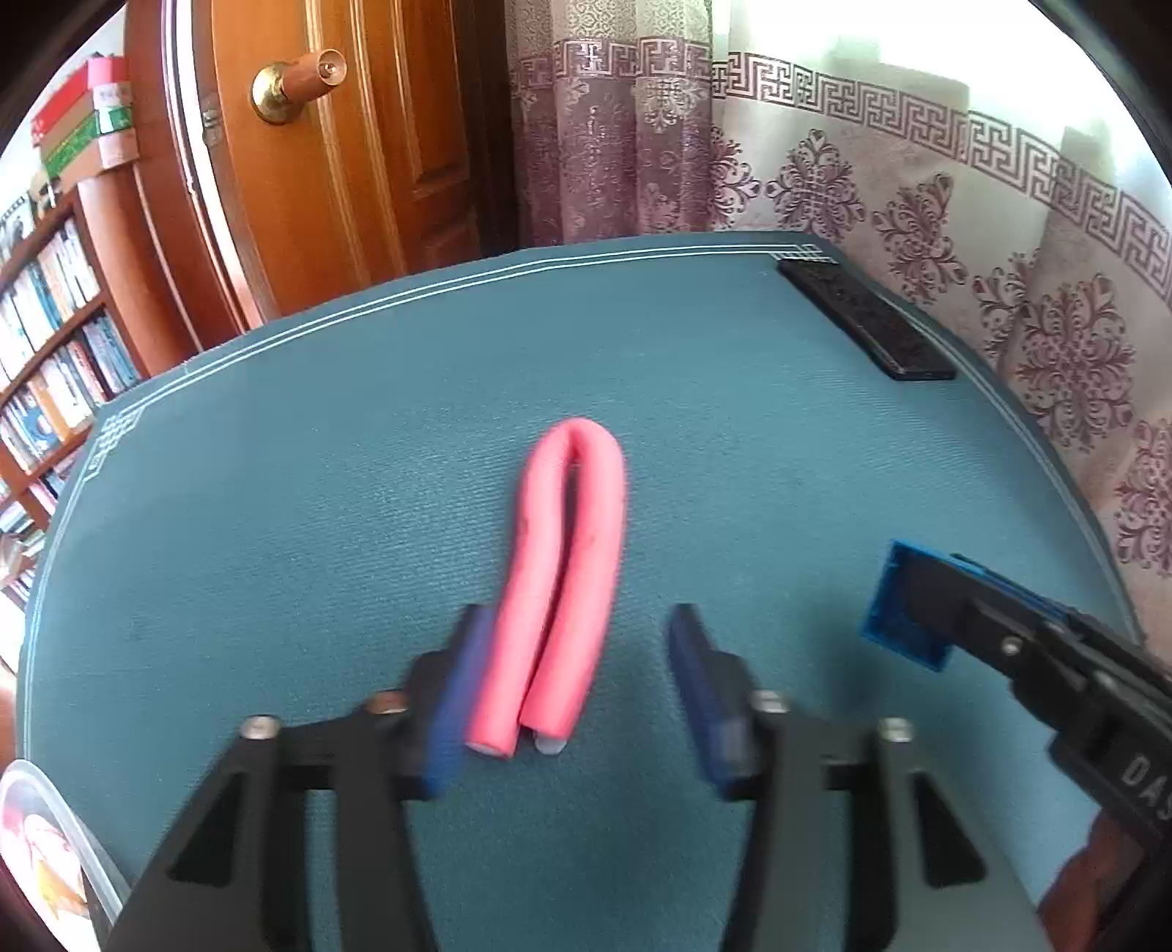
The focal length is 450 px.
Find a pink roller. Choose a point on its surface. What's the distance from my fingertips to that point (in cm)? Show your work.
Where the fingertips would meet: pixel (576, 617), depth ≈ 13.1 cm
Pink roller: pixel (547, 698), depth ≈ 11.1 cm
Ahead = object depth − fingertip depth = 11.1 − 13.1 = -2.0 cm
Right of the fingertips ≈ -0.8 cm
Down from the fingertips ≈ 1.8 cm
Total distance = √(ahead² + right² + down²) = √((-2.0)² + (-0.8)² + 1.8²) = 2.8 cm
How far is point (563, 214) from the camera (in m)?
0.433
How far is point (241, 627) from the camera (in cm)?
13.9
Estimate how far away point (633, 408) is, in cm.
20.5
